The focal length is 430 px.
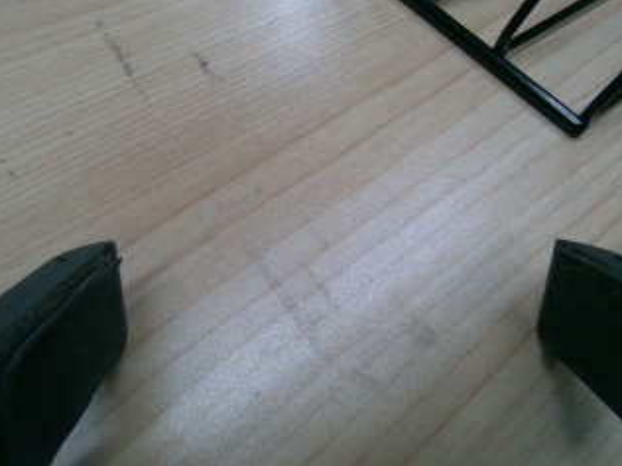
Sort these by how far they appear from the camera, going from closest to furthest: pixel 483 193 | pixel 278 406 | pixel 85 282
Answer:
pixel 85 282, pixel 278 406, pixel 483 193

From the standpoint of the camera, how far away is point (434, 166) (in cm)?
11.9

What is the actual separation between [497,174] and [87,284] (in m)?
0.104

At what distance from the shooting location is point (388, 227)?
11.1cm

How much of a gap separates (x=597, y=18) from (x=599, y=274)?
0.118 metres

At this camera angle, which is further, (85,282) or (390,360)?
(390,360)

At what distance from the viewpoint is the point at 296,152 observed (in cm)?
12.0

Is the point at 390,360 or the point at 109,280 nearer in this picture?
the point at 109,280

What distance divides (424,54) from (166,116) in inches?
3.28

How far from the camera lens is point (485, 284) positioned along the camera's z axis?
10.5cm

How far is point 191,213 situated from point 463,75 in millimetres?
93

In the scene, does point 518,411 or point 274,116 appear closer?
point 518,411

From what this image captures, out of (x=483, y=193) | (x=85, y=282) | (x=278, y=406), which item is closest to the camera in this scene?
(x=85, y=282)

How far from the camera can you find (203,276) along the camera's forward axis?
103 mm

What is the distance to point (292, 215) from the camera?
11.1 cm

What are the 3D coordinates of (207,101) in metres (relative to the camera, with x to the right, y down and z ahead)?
(-0.031, -0.040, 0.127)

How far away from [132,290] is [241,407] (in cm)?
3.8

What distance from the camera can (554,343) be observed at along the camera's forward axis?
9.3 cm

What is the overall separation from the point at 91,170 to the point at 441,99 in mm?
104

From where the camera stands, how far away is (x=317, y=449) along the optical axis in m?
0.088

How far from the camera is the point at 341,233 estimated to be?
0.359 ft

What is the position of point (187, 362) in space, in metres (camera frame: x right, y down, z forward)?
(-0.028, 0.029, 0.094)

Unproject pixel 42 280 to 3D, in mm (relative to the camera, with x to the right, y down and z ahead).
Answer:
(-43, 8, 66)
